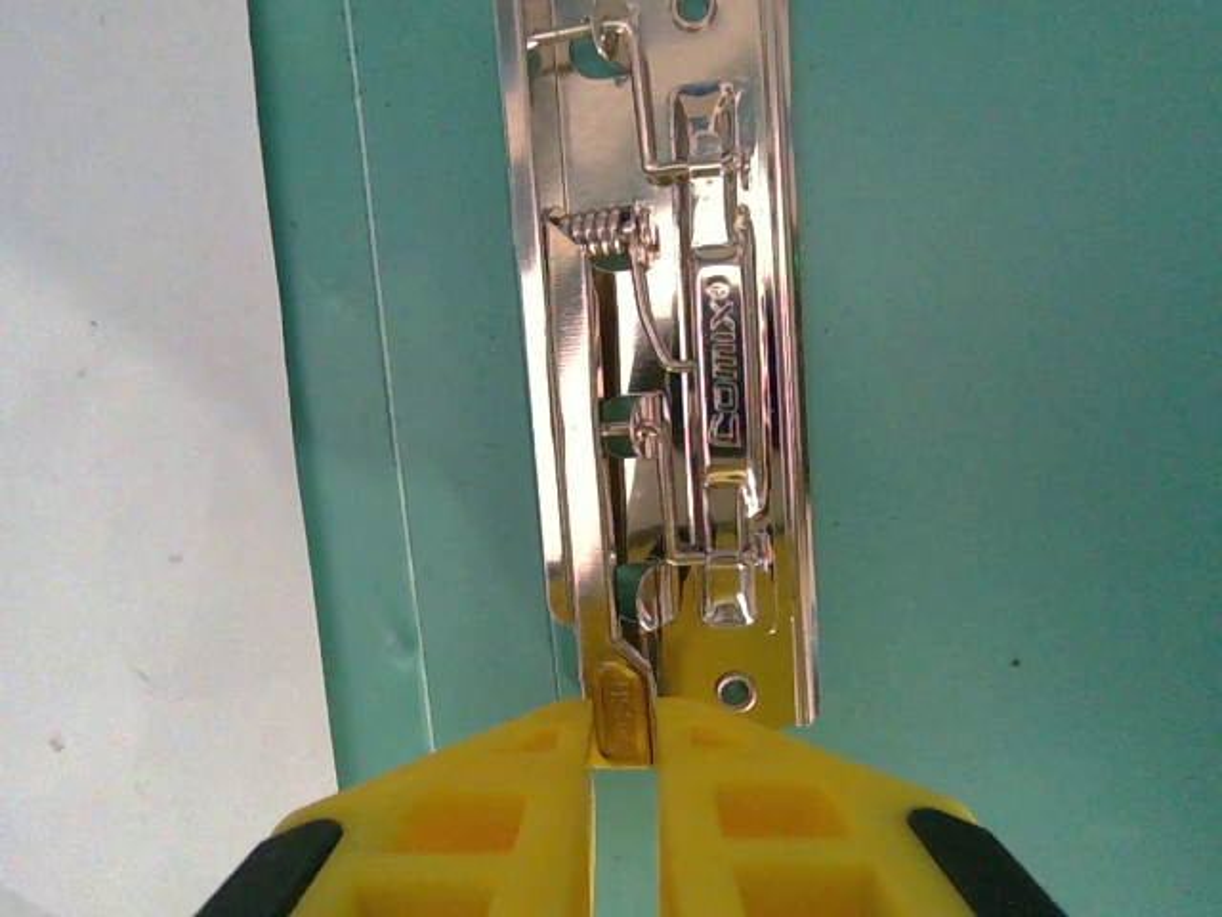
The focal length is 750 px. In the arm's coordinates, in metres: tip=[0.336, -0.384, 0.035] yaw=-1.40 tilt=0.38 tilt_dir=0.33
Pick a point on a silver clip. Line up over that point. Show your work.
Silver clip: pixel (669, 383)
Where the gripper would land: (626, 724)
Gap right in the picture ≈ 0.006 m
Gap up in the picture ≈ 0.044 m
Picture right, in the arm's axes = (cos(yaw), sin(yaw)) = (cos(-1.40), sin(-1.40)) = (0.170, -0.985)
Picture up, in the arm's axes = (-sin(yaw), cos(yaw)) = (0.985, 0.170)
Move = gap right · picture right + gap up · picture up = 0.006 · (0.170, -0.985) + 0.044 · (0.985, 0.170) = (0.044, 0.002) m
Goal = tip + move = (0.336, -0.384) + (0.044, 0.002) = (0.380, -0.382) m
Length of the move = √(0.044² + 0.002²) = 0.044 m
Lined up before the move (within 0.02 m)? 0.044 ≥ 0.02, so no
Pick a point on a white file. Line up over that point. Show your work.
White file: pixel (134, 478)
Where the gripper would land: (626, 724)
Gap right in the picture ≈ -0.072 m
Gap up in the picture ≈ 0.032 m
Picture right, in the arm's axes = (cos(yaw), sin(yaw)) = (cos(-1.40), sin(-1.40)) = (0.170, -0.985)
Picture up, in the arm's axes = (-sin(yaw), cos(yaw)) = (0.985, 0.170)
Move = gap right · picture right + gap up · picture up = -0.072 · (0.170, -0.985) + 0.032 · (0.985, 0.170) = (0.019, 0.076) m
Goal = tip + move = (0.336, -0.384) + (0.019, 0.076) = (0.355, -0.308) m
Length of the move = √(0.019² + 0.076²) = 0.078 m
Lined up before the move (within 0.02 m)? 0.078 ≥ 0.02, so no
